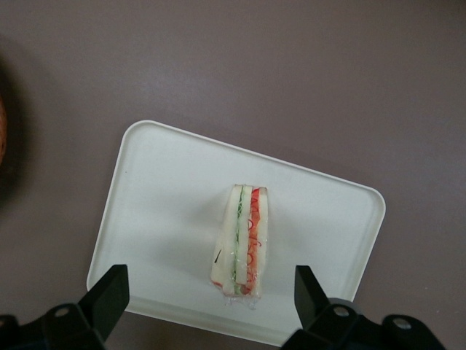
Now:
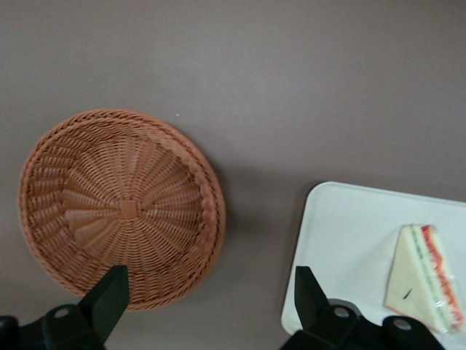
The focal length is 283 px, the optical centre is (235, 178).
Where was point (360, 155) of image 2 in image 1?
[190, 97]
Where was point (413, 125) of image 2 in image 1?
[249, 71]
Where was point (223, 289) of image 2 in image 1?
[21, 241]
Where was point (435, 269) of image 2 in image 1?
[249, 229]
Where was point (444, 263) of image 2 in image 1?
[261, 224]
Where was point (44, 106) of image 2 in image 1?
out of view
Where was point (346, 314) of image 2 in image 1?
on the gripper
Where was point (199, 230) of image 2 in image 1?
out of view
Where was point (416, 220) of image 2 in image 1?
[249, 180]
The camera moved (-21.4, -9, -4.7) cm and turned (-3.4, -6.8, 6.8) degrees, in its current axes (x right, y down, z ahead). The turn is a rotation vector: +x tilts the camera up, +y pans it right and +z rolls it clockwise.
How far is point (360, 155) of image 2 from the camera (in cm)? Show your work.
In image 1: (190, 97)
Lens distortion: small
Corrected for the turn = (190, 97) rotated by (3.4, 6.8, -6.8) degrees = (213, 84)
Disparity in x = 213 - 360 = -147 px
Pixels from centre = 213 - 235 = -22 px
Depth = (focal length × move right - pixels from centre × move ahead) / disparity = (283 × (-21.4) - (-22) × (-4.7)) / (-147) = (-6056.2 - 103.4) / (-147) = -6159.6 / (-147) = 41.9 cm
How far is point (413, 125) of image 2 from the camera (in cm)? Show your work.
In image 1: (249, 71)
Lens distortion: small
Corrected for the turn = (249, 71) rotated by (3.4, 6.8, -6.8) degrees = (269, 47)
Disparity in x = 269 - 413 = -144 px
Pixels from centre = 269 - 235 = 34 px
Depth = (focal length × move right - pixels from centre × move ahead) / disparity = (283 × (-21.4) - 34 × (-4.7)) / (-144) = (-6056.2 - (-159.8)) / (-144) = -5896.4 / (-144) = 40.9 cm
